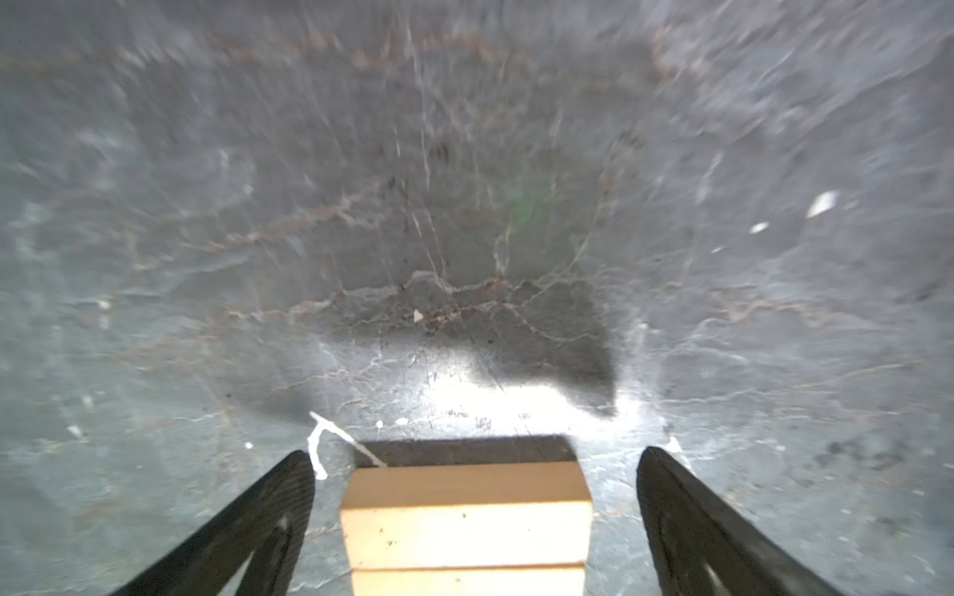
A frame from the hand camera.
Question: Check the length of the wide tan wooden block at (495,514). Report lengths in m. Leave out the unit.
Answer: 0.075

Question: Need depth of the wide tan wooden block at (495,514) from the camera. Report lengths in m. Leave out the unit.
Answer: 0.099

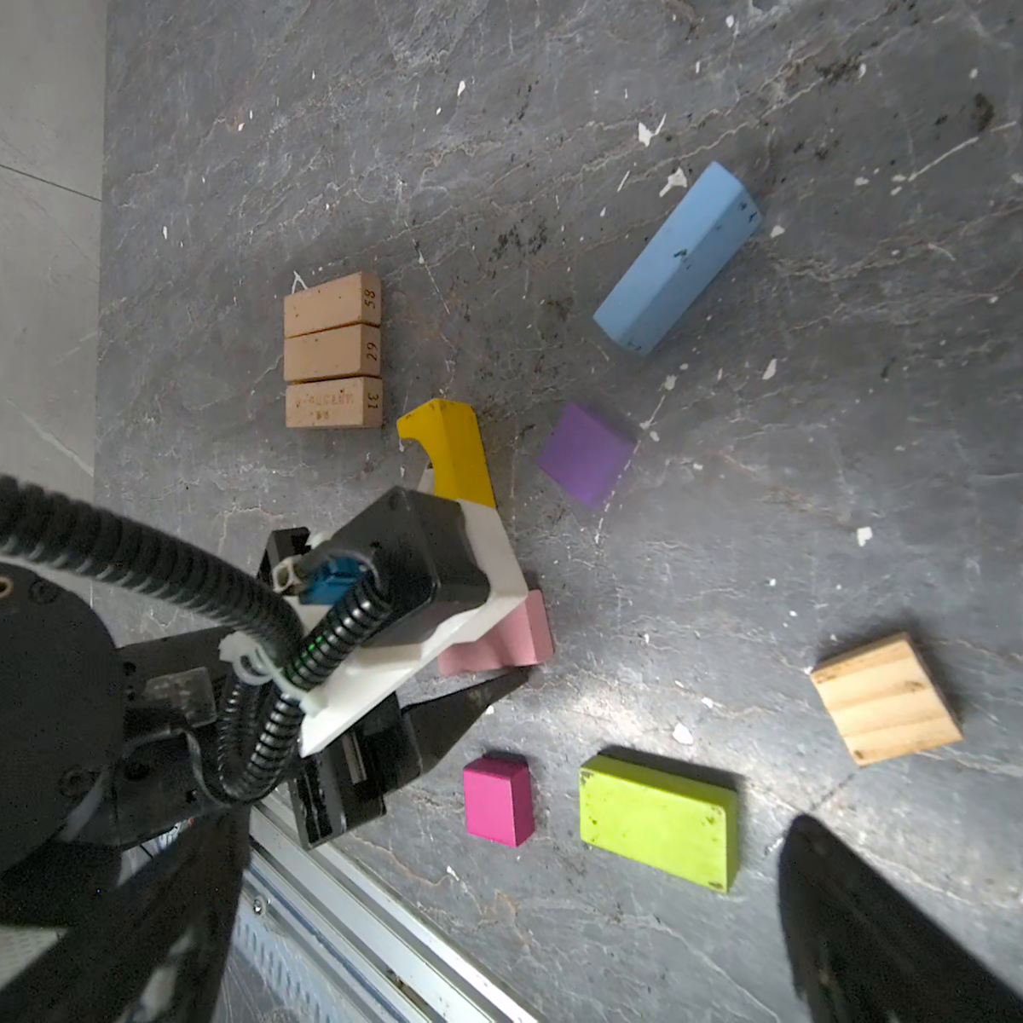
Question: Need depth of the pink block at (497,779) from the camera. Report lengths in m. Leave out the unit.
Answer: 0.264

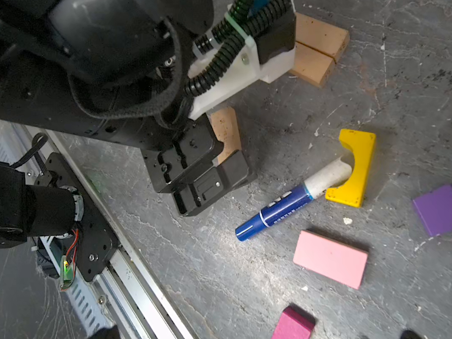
Question: Need depth of the pink block at (323,256) from the camera. Report lengths in m. Leave out the unit.
Answer: 0.249

